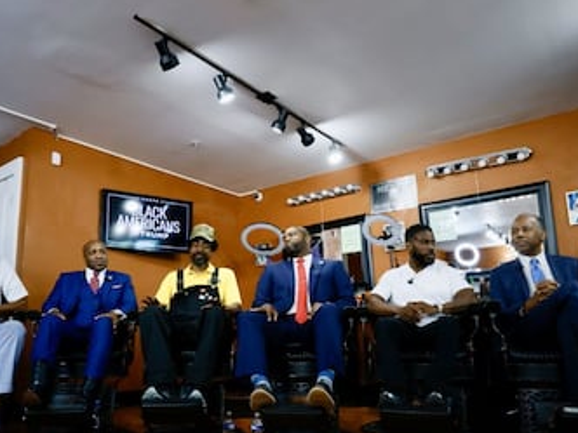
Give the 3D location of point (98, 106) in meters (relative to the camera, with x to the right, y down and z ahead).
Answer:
(-1.90, -1.07, 4.24)

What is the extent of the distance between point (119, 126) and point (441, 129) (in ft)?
11.6

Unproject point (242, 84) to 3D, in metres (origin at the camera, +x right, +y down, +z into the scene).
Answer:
(-0.44, -1.18, 4.04)

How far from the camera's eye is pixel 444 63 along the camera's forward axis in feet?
13.0

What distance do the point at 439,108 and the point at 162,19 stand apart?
2865 mm

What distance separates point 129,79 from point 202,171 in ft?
7.63

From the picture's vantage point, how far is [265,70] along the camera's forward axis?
3.90 m

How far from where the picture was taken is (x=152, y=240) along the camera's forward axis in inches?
211

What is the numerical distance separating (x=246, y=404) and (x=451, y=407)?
89.4 inches

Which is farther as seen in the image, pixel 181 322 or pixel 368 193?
pixel 368 193

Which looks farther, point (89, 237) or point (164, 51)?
point (89, 237)

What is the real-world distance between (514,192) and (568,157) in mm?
556

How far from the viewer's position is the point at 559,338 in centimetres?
246

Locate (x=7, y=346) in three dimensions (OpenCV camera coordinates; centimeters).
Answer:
(-179, 83, 253)

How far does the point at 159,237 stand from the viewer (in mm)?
5447

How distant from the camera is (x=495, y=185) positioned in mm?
5067

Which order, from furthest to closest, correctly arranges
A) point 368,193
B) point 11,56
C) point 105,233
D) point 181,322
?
point 368,193 → point 105,233 → point 11,56 → point 181,322

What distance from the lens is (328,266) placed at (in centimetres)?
331

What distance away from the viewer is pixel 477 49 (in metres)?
3.80

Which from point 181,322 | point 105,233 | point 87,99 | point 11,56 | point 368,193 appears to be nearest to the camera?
point 181,322

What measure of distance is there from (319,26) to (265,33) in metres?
0.40

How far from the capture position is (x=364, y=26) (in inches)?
136

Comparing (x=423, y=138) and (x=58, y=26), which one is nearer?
(x=58, y=26)
